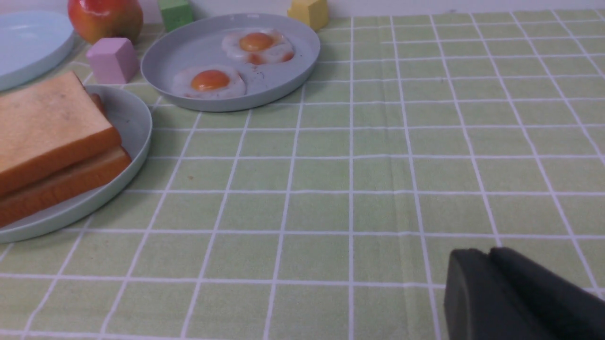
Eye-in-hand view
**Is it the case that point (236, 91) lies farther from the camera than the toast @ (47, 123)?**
yes

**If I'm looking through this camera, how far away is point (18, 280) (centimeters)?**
~28.3 centimeters

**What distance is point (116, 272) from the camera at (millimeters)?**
~283 millimeters

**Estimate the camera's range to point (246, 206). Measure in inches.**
~12.6 inches

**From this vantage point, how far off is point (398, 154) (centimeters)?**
~35.0 centimeters

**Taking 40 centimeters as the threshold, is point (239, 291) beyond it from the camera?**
no

